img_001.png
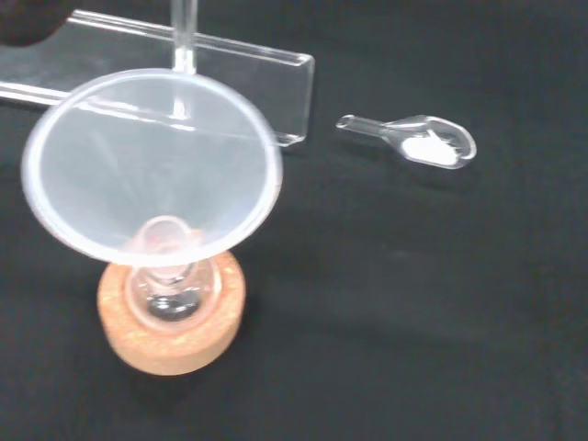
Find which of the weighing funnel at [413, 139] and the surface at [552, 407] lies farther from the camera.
The weighing funnel at [413, 139]

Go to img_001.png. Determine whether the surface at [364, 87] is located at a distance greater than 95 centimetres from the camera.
Nope

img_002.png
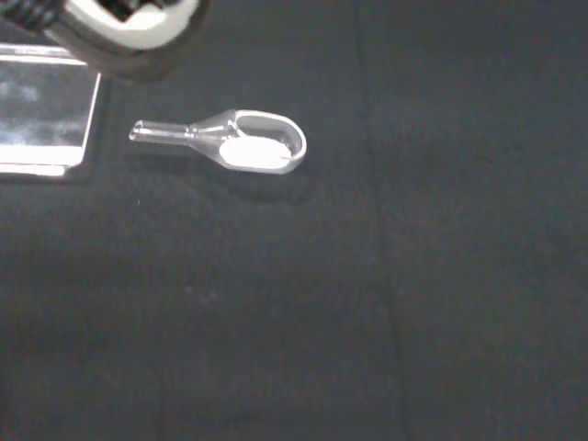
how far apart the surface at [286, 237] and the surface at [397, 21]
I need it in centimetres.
23.0 centimetres

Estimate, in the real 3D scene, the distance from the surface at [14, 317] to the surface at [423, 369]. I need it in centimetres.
22.7 centimetres

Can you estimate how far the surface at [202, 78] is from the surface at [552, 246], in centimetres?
26.9 centimetres

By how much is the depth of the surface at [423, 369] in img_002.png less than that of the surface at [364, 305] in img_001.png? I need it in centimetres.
7.3 centimetres

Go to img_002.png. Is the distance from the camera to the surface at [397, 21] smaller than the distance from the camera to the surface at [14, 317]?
Nope

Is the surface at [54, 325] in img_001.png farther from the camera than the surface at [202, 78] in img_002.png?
Nope

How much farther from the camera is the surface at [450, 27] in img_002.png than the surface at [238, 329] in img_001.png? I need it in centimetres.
10.6 centimetres

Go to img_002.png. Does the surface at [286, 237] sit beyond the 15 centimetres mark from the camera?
Yep

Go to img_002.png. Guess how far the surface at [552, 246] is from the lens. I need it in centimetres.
36.3 centimetres

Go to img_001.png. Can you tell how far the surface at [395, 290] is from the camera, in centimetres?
39.7 centimetres

